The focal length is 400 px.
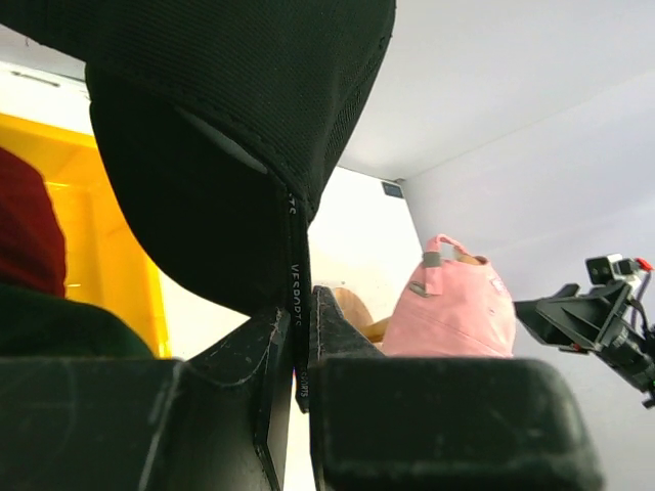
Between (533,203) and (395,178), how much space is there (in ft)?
1.05

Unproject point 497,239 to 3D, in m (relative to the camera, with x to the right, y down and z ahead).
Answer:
(0.411, -0.022, 0.925)

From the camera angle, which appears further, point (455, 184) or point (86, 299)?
point (455, 184)

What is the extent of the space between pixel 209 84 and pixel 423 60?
53.9 cm

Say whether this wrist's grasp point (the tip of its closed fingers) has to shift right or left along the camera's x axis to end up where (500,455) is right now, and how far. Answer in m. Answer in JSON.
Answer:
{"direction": "right", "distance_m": 0.019}

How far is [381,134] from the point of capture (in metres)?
0.74

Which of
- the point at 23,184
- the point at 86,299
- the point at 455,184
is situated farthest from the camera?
the point at 455,184

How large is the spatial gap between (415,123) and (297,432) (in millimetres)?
555

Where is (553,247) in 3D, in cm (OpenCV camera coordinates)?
(50.6, -0.5, 86.4)

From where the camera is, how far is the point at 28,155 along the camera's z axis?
11.23 inches

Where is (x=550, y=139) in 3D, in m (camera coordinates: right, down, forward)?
(0.500, -0.238, 0.864)

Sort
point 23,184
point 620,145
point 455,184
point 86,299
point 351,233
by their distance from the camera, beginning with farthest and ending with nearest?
point 455,184
point 620,145
point 351,233
point 86,299
point 23,184

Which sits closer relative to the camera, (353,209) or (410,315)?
(410,315)

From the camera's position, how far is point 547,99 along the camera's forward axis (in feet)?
2.56

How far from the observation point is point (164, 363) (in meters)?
0.04

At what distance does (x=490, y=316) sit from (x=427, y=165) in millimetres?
631

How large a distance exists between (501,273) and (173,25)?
0.96 metres

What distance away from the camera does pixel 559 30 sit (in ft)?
1.82

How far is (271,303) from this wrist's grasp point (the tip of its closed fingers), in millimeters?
20

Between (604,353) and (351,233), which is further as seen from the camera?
(351,233)

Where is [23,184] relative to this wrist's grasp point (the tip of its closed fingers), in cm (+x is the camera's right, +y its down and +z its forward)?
(-18.2, -5.8, 10.2)

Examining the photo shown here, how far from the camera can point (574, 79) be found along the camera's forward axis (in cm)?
72.5

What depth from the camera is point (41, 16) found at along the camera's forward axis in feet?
0.25

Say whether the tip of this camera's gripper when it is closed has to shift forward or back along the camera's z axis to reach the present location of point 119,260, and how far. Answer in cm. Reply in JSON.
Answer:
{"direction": "forward", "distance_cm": 17.2}

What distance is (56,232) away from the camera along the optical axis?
0.27 metres

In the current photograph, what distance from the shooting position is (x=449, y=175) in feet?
3.23

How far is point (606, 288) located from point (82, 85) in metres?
0.65
